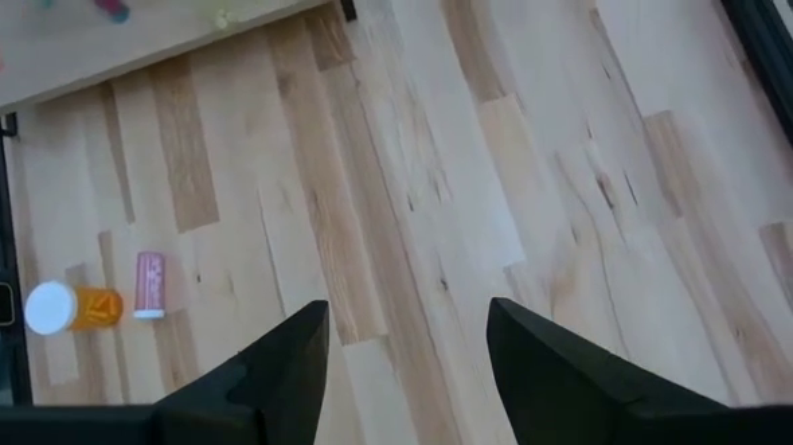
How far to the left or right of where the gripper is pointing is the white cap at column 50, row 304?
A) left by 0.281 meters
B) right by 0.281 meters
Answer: A
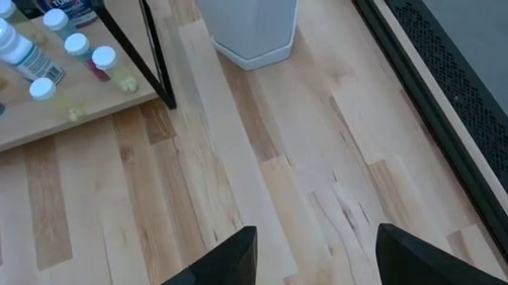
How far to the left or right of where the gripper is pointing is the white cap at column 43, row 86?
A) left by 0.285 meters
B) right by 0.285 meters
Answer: A
